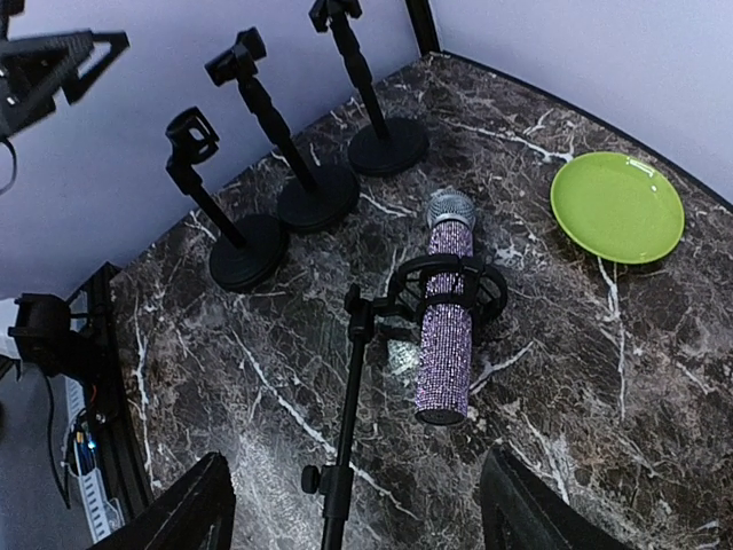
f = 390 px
Advance the TCP 0.2 m along its approach direction: would it remain short of the stand @ (322, 195)? Write 1 for yes and 0 for no.
Answer:
1
Give the straight-line distance between the purple glitter microphone and the tool tip. Report lengths in meters.
Answer:
0.169 m
how much to nudge the hand left or right for the stand @ (322, 195)
Report lengths in meters.
Answer:
left 0.044 m
